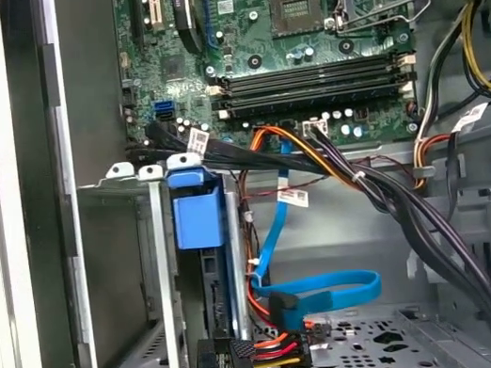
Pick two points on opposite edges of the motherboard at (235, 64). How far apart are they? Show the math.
Real span: about 24.3 cm
Opposite edges: (119, 64), (413, 64)
Span in pixels = 413 - 119 = 294 px
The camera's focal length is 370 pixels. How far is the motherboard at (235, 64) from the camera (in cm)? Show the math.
Depth = focal length * real span / span in pixels = 370 * 24.3 / 294 = 30.6 cm
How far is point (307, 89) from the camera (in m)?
0.31
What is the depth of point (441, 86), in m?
0.30
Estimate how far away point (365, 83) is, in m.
0.30
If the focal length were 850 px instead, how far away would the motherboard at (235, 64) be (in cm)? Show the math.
Depth = focal length * real span / span in pixels = 850 * 24.3 / 294 = 70.3 cm
